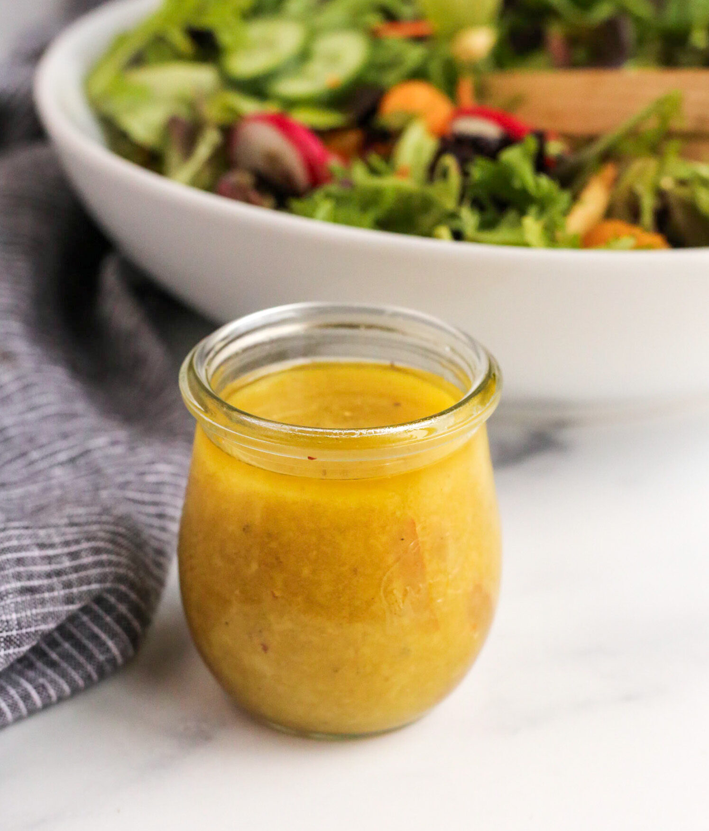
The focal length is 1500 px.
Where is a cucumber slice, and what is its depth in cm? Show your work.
Location: (325, 67)
Endpoints: (275, 97), (369, 38)
Size in pixels = sqrt((369 - 275)^2 + (97 - 38)^2) = 111 px
Real size: about 3.7 cm
Distance = focal length * real size / size in pixels = 1500 * 3.7 / 111 = 50.0 cm
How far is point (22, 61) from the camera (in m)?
0.569
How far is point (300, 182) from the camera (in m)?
0.443
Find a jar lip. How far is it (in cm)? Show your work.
Location: (319, 434)
Endpoints: (180, 377), (499, 379)
Size in pixels = sqrt((499 - 180)^2 + (379 - 377)^2) = 319 px
Real size: about 6.5 cm
Distance = focal length * real size / size in pixels = 1500 * 6.5 / 319 = 30.6 cm
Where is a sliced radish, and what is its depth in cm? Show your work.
Location: (280, 152)
Endpoints: (234, 129), (329, 175)
Size in pixels = sqrt((329 - 234)^2 + (175 - 129)^2) = 106 px
Real size: about 3.1 cm
Distance = focal length * real size / size in pixels = 1500 * 3.1 / 106 = 43.9 cm
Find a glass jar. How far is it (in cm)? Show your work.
Location: (338, 526)
Endpoints: (338, 735), (341, 306)
Size in pixels = sqrt((341 - 338)^2 + (735 - 306)^2) = 429 px
Real size: about 8.6 cm
Distance = focal length * real size / size in pixels = 1500 * 8.6 / 429 = 30.1 cm
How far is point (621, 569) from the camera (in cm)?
35.8
